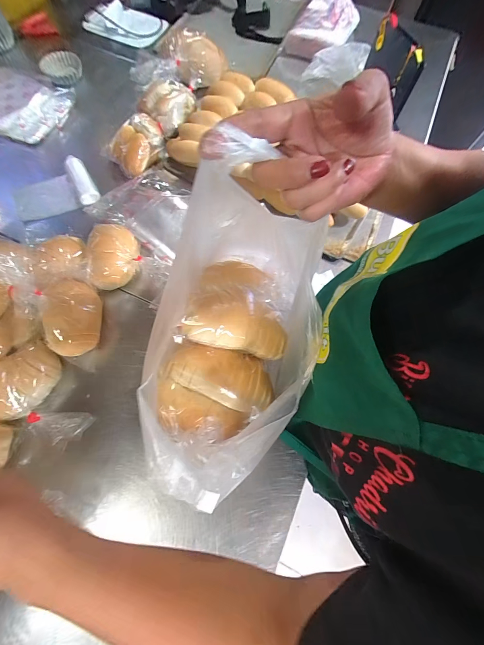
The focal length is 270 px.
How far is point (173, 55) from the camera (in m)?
0.60
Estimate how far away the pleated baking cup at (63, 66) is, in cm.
69.3
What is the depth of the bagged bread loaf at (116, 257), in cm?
50.2
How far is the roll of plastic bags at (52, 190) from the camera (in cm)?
58.3
